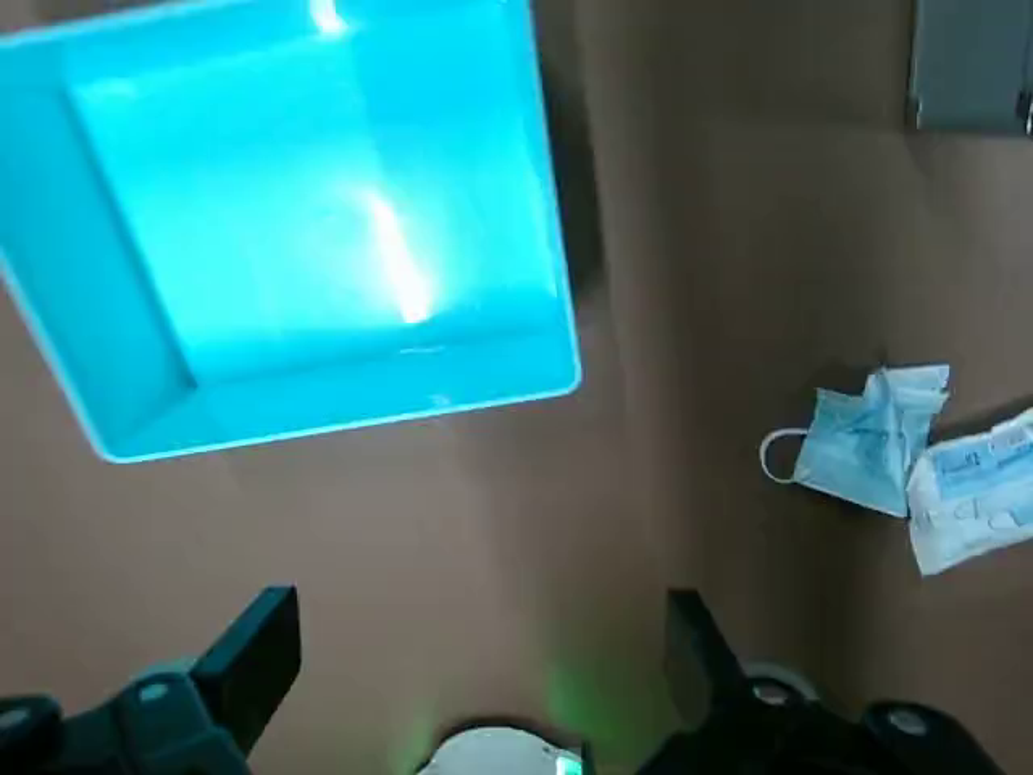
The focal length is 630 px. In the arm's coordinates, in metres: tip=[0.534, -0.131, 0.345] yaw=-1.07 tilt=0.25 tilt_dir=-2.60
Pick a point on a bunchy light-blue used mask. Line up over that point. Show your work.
Bunchy light-blue used mask: pixel (865, 439)
Spot straight below the gripper: (509, 297)
Gap right in the image ≈ 0.280 m
Gap up in the image ≈ -0.113 m
Image right, in the arm's axes = (cos(yaw), sin(yaw)) = (cos(-1.07), sin(-1.07)) = (0.480, -0.877)
Image up, in the arm's axes = (-sin(yaw), cos(yaw)) = (0.877, 0.480)
Move = gap right × image right + gap up × image up = 0.280 × (0.480, -0.877) + (-0.113) × (0.877, 0.480) = (0.035, -0.300) m
Goal = tip + move = (0.534, -0.131) + (0.035, -0.300) = (0.569, -0.431) m
Length of the move = √(0.035² + (-0.300)²) = 0.302 m
Lined up to begin with (within 0.02 m)? 0.302 ≥ 0.02, so no
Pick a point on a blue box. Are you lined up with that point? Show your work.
Blue box: pixel (281, 213)
Spot straight below the gripper: (509, 297)
Gap right in the image ≈ -0.161 m
Gap up in the image ≈ 0.063 m
Image right, in the arm's axes = (cos(yaw), sin(yaw)) = (cos(-1.07), sin(-1.07)) = (0.480, -0.877)
Image up, in the arm's axes = (-sin(yaw), cos(yaw)) = (0.877, 0.480)
Move = gap right × image right + gap up × image up = -0.161 × (0.480, -0.877) + 0.063 × (0.877, 0.480) = (-0.022, 0.171) m
Goal = tip + move = (0.534, -0.131) + (-0.022, 0.171) = (0.512, 0.040) m
Length of the move = √((-0.022)² + 0.171²) = 0.172 m
Lined up (within 0.02 m)? 0.172 ≥ 0.02, so no
